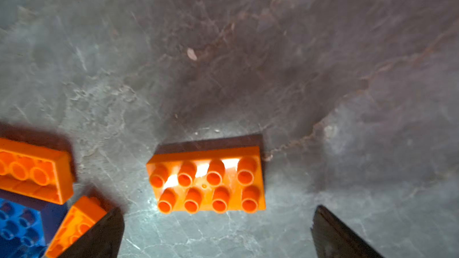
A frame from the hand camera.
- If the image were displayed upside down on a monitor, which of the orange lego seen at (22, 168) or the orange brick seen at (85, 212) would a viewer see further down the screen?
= the orange lego
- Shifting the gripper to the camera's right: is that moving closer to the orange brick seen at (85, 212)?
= no
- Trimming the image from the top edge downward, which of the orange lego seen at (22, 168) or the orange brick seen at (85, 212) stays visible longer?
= the orange brick
